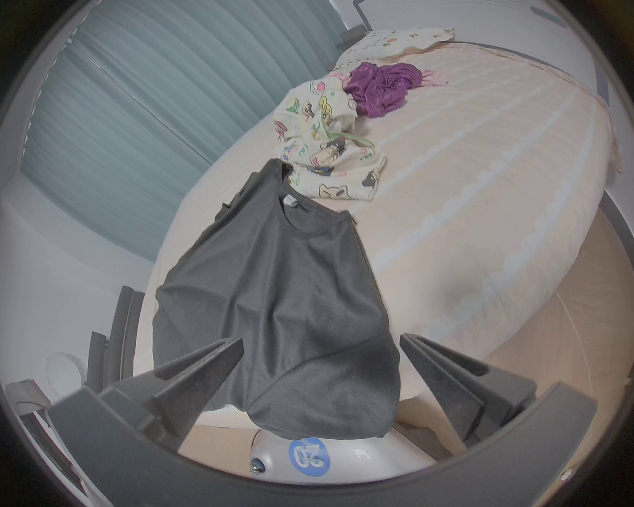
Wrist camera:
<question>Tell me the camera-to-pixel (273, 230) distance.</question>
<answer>24.2 cm</answer>
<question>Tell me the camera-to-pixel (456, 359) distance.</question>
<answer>5.3 cm</answer>
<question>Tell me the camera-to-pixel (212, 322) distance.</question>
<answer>22.8 cm</answer>
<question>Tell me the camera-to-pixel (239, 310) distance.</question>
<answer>20.4 cm</answer>
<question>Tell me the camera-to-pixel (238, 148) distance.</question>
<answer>80.3 cm</answer>
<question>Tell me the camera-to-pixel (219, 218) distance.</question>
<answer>35.8 cm</answer>
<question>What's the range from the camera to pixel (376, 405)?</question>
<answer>9.4 cm</answer>
